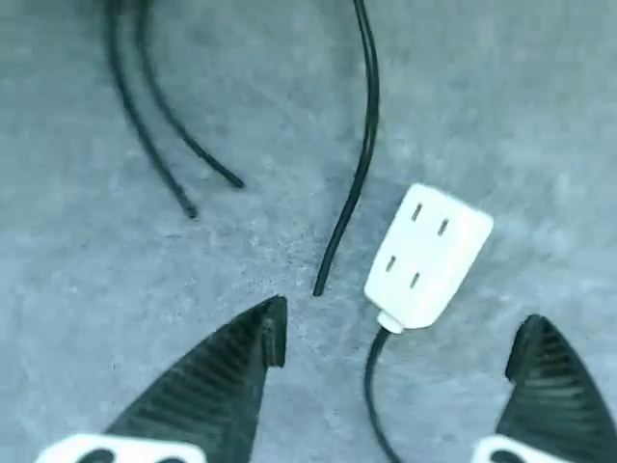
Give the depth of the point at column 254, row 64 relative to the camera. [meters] 0.184 m
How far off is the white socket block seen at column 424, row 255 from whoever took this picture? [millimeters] 165 mm
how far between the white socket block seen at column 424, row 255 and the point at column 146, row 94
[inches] 5.5 in
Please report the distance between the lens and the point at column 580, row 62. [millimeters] 163 mm
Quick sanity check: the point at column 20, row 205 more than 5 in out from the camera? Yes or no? yes
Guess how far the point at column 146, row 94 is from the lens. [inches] 7.6 in
